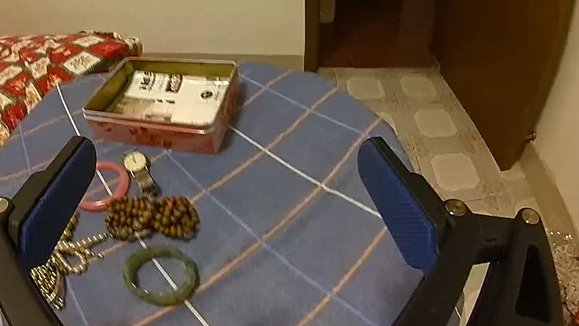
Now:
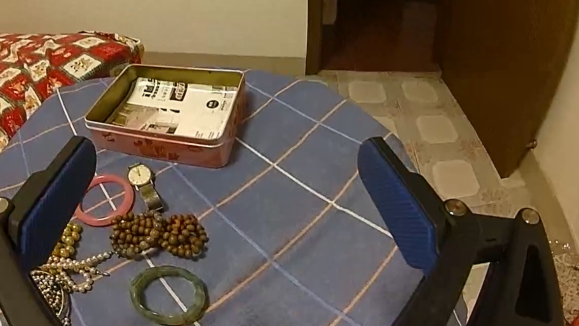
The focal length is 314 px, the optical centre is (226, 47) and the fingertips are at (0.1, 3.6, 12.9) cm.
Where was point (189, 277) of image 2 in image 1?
[181, 257]
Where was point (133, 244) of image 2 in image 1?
[127, 225]
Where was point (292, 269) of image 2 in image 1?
[282, 249]
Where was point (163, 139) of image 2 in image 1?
[157, 126]
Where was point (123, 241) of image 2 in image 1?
[117, 223]
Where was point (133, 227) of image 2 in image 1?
[126, 209]
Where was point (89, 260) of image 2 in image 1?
[84, 241]
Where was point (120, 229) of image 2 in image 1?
[115, 211]
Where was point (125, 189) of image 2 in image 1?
[121, 175]
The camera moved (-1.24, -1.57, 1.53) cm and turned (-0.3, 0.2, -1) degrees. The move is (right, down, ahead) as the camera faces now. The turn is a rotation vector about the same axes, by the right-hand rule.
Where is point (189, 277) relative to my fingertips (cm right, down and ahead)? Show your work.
In image 1: (181, 257)
Lens distortion: too large to triangulate
Estimated depth ≈ 22.3 cm
Right of the camera ≈ -3.3 cm
Down from the camera ≈ 20.4 cm
From the fingertips = (right, down, depth) - fingertips = (-3.3, 20.4, 22.3) - (0.1, 3.6, 12.9) = (-3.4, 16.8, 9.4) cm
Would closing now pinch that exact spot? no
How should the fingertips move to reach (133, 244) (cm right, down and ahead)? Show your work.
In image 1: (127, 225)
Lens distortion: too large to triangulate
Estimated depth ≈ 25.7 cm
Right of the camera ≈ -9.3 cm
Down from the camera ≈ 19.5 cm
From the fingertips = (right, down, depth) - fingertips = (-9.3, 19.5, 25.7) - (0.1, 3.6, 12.9) = (-9.4, 15.9, 12.8) cm
Would closing now pinch that exact spot? no
